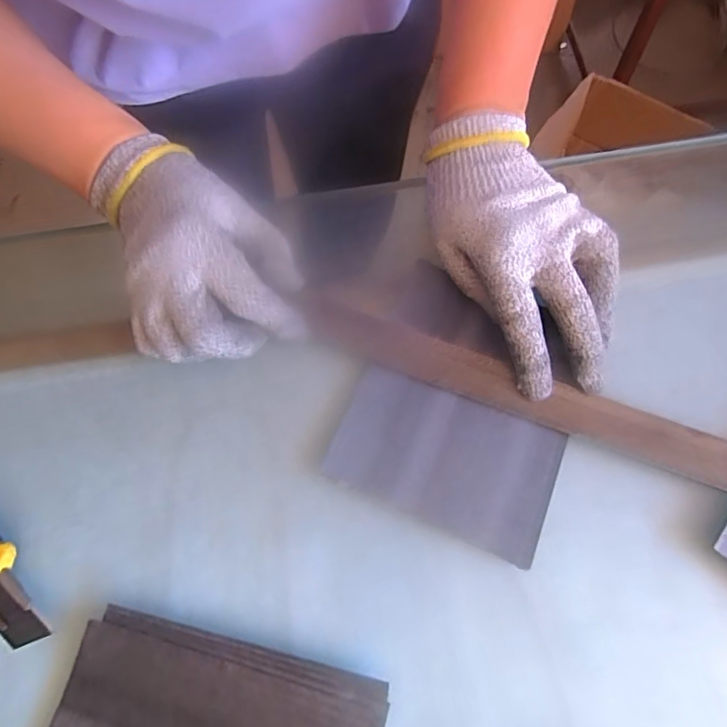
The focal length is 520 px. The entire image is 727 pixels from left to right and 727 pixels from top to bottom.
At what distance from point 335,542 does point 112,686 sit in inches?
4.79

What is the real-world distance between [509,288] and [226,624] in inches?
9.12

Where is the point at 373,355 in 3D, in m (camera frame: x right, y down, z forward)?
(0.007, -0.006, 0.318)

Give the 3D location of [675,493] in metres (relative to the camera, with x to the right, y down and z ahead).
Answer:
(0.168, 0.069, 0.278)

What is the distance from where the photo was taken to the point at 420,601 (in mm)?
281

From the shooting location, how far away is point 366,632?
0.28 metres

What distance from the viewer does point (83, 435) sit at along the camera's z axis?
30.7cm

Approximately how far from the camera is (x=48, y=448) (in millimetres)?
309

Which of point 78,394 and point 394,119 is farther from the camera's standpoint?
point 394,119

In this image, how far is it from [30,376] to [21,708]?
0.18m

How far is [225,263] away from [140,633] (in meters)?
0.19

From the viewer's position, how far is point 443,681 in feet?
0.89

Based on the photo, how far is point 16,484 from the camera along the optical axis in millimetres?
302

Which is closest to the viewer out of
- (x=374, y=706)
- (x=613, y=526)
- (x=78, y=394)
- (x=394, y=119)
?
(x=374, y=706)

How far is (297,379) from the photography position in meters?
0.31

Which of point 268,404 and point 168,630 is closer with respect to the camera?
point 168,630

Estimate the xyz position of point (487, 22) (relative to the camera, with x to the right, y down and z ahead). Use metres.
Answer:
(0.070, -0.194, 0.284)

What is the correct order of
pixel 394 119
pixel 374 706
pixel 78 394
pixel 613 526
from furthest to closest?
pixel 394 119, pixel 78 394, pixel 613 526, pixel 374 706

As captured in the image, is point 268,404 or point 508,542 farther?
point 268,404

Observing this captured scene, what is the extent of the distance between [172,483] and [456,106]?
27.2 centimetres

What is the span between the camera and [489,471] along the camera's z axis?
0.948ft

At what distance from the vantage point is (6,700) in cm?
27.8

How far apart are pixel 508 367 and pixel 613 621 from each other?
141 millimetres
